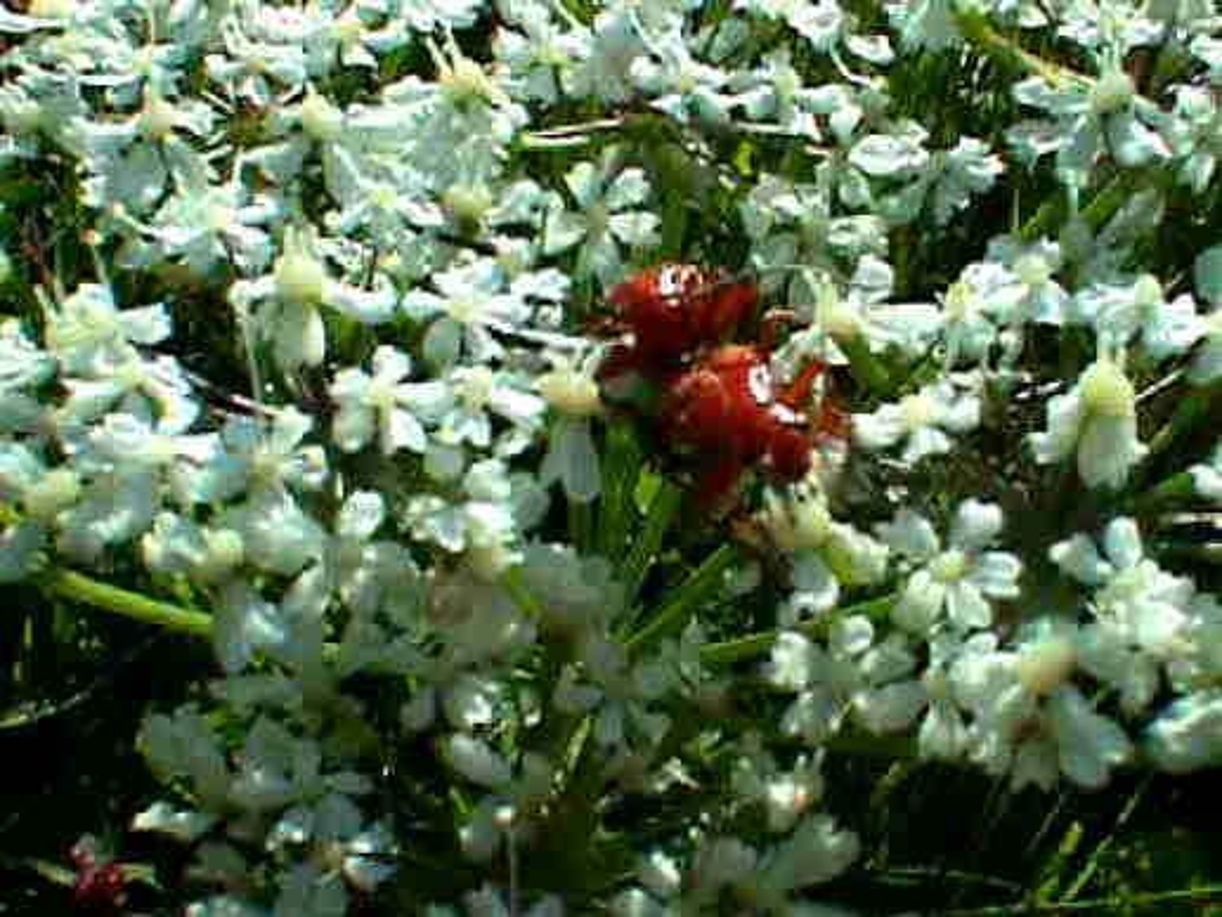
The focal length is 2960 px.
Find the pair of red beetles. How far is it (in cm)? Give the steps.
Position in the image: (717, 376)
Edge pixels: (629, 280), (804, 476)
Span in pixels = sqrt((804 - 629)**2 + (476 - 280)**2) = 263 px
Physical span ~ 1.1 cm
Distance from the camera = focal length * physical span / span in pixels = 2960 * 1.1 / 263 = 12.4 cm
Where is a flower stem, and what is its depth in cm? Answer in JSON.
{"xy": [124, 603], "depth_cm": 12.2}
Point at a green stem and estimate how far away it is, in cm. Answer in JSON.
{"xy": [771, 636], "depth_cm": 12.5}
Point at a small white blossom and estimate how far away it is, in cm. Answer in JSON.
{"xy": [951, 568], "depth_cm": 12.0}
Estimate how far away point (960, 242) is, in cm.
15.9
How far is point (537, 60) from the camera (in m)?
0.145
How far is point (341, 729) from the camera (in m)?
0.125
